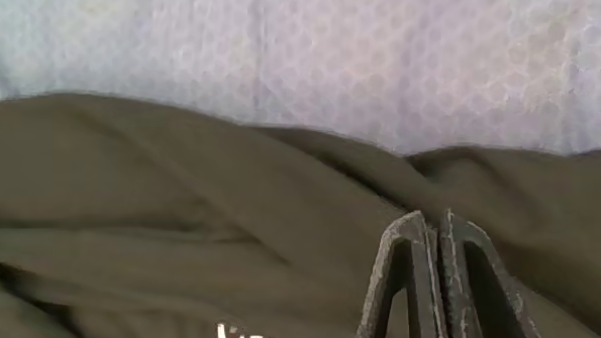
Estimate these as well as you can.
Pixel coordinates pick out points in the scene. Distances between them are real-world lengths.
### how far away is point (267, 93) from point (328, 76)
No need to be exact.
~31 mm

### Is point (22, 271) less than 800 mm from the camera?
yep

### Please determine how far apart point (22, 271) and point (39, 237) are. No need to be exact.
~30 mm

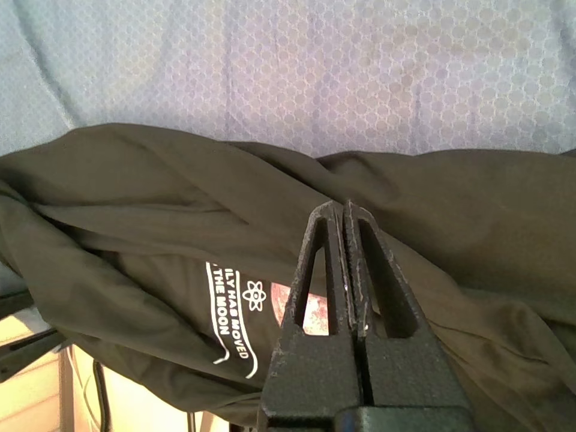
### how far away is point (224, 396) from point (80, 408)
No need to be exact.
~1427 mm

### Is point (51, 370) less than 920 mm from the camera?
nope

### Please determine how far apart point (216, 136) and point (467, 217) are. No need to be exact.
~183 mm

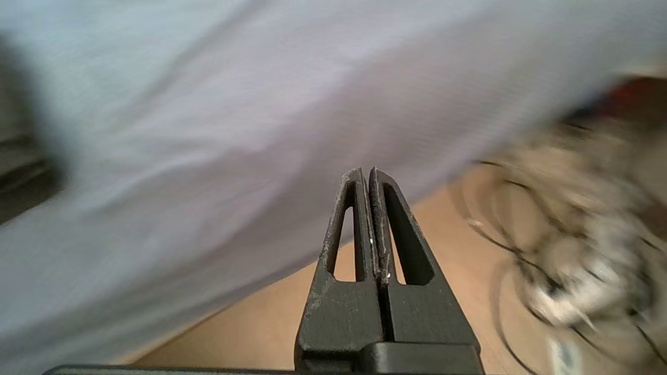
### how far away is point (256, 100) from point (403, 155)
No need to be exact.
~171 mm

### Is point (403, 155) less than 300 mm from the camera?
nope

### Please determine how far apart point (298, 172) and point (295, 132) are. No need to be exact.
~43 mm

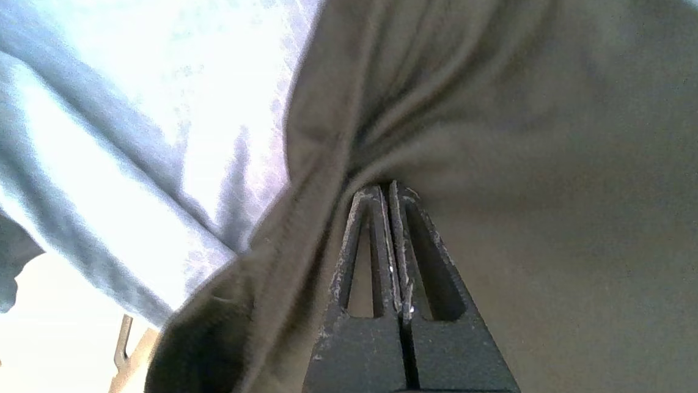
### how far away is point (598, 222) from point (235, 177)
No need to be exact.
~129 mm

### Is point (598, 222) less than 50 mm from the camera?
nope

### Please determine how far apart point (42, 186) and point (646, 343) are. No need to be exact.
~238 mm

